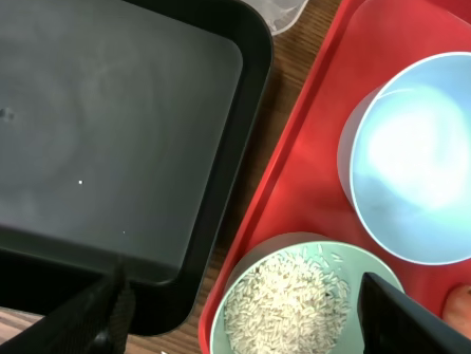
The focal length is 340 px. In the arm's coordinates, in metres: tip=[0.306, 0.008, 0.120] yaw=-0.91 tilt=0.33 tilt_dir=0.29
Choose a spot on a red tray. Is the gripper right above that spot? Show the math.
Red tray: at (408, 19)
Spot straight below the gripper: (222, 204)
Error right in the picture ≈ 0.122 m
Error up in the picture ≈ 0.112 m
Picture right, in the arm's axes = (cos(yaw), sin(yaw)) = (cos(-0.91), sin(-0.91)) = (0.614, -0.790)
Picture up, in the arm's axes = (-sin(yaw), cos(yaw)) = (0.790, 0.614)
Move = error right × picture right + error up × picture up = 0.122 × (0.614, -0.790) + 0.112 × (0.790, 0.614) = (0.163, -0.028) m
New position = tip + move = (0.306, 0.008) + (0.163, -0.028) = (0.469, -0.020) m
Length of the move = √(0.163² + (-0.028)²) = 0.165 m
Lined up (within 0.02 m)? 0.165 ≥ 0.02, so no
